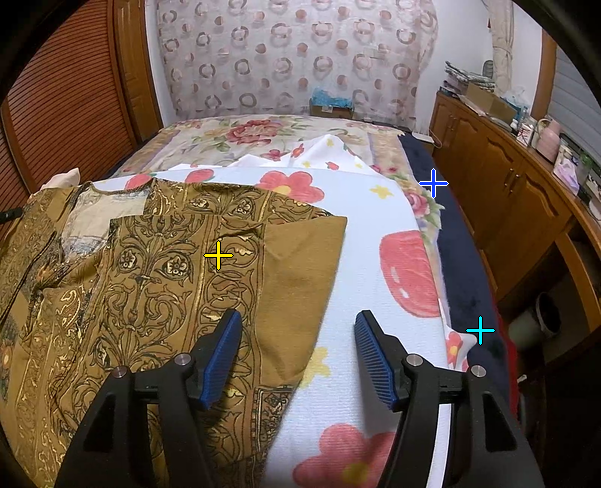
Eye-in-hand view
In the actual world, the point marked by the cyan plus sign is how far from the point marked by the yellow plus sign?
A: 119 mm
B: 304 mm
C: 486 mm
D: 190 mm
C: 486 mm
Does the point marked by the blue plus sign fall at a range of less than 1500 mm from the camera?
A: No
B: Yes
B: Yes
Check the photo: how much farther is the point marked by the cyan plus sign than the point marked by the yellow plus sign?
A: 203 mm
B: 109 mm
A: 203 mm
